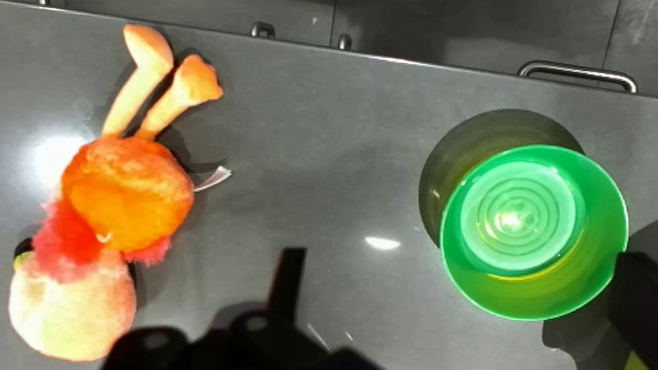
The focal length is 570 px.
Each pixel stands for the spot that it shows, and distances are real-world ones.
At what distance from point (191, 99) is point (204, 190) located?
7.4 centimetres

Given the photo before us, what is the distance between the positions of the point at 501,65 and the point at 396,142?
1.019 m

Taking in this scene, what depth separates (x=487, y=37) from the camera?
1.319 m

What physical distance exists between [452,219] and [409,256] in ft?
0.158

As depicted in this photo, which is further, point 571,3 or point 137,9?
point 137,9

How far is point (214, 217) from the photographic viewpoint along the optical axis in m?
0.437

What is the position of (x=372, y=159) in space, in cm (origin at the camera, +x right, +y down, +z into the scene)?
(3.2, -1.8, 41.3)

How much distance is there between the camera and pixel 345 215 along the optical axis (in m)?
0.425

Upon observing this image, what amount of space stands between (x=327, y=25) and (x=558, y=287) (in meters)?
1.078

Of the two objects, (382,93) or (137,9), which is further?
(137,9)

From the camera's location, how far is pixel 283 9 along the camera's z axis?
4.463ft

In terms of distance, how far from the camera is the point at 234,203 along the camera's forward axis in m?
0.433

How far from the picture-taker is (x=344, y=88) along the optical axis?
40.4 centimetres

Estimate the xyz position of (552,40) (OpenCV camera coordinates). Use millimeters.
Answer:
(519, -335, 1303)

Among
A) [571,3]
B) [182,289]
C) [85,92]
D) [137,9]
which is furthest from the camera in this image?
[137,9]

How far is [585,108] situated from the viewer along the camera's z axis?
15.29 inches

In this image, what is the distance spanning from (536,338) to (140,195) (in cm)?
31.0

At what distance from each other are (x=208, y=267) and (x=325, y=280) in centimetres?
9.2

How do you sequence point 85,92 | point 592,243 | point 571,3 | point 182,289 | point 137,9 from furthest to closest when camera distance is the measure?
point 137,9 → point 571,3 → point 182,289 → point 85,92 → point 592,243

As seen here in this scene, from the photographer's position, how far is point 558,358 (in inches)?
16.97

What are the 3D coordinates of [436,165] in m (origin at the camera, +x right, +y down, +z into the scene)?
(0.078, -0.014, 0.409)

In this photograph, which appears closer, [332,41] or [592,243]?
[592,243]

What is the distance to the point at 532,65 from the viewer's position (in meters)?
1.247
